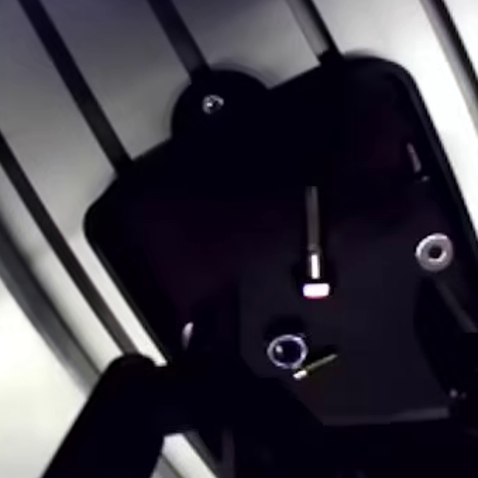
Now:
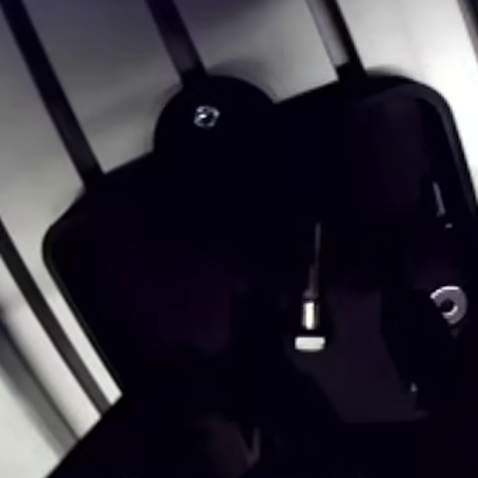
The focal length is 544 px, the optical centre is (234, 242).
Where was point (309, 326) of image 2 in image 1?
[314, 276]
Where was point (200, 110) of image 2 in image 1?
[207, 99]
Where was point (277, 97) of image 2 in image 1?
[270, 84]
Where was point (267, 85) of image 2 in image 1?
[261, 74]
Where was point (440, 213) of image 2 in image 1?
[417, 169]
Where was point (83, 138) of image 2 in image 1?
[112, 131]
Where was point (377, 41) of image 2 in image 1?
[349, 30]
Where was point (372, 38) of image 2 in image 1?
[346, 28]
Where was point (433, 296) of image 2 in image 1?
[422, 245]
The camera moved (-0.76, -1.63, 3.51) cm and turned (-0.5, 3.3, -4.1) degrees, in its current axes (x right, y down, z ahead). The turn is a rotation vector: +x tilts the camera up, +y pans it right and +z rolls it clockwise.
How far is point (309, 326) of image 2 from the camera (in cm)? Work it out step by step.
Same point in image 1: (314, 276)
Lens distortion: small
With the camera's turn undone = (314, 276) rotated by (0.5, -3.3, 4.1) degrees = (280, 276)
Shift in y = 276 − 326 = -50 px
Pixels from centre = 276 − 242 = 34 px
Depth = (focal length × move down − pixels from centre × move ahead) ÷ shift = (544 × (-1.63) − 34 × 3.51) ÷ (-50) = (-886.72 − 119.34) ÷ (-50) = -1006.06 ÷ (-50) = 20.1 cm
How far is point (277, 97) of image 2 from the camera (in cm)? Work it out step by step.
Same point in image 1: (270, 84)
Lens distortion: too large to triangulate
Depth by eye ≈ 17.9 cm
